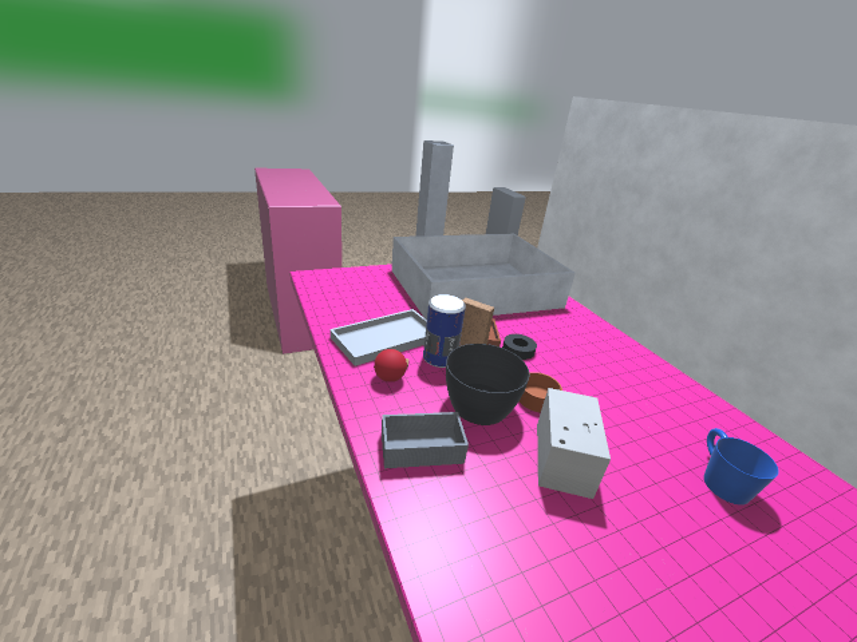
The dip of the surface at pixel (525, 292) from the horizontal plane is 90 degrees.
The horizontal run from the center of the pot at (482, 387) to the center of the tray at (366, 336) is 25.0 cm.
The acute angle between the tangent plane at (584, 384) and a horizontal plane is 0 degrees.
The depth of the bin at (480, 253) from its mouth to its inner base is 8.7 cm.
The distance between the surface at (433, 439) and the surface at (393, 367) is 14.1 cm.
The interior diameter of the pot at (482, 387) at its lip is 12.7 cm.
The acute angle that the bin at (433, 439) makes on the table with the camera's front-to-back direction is 78 degrees.
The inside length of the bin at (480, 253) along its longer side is 35.2 cm.
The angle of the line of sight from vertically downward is 60 degrees.
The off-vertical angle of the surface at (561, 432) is 89 degrees.
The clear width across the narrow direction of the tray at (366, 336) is 9.8 cm.
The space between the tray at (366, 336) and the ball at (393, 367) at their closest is 3.3 cm.
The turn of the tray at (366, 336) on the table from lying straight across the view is 35 degrees.
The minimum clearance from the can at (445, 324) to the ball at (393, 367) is 5.5 cm.
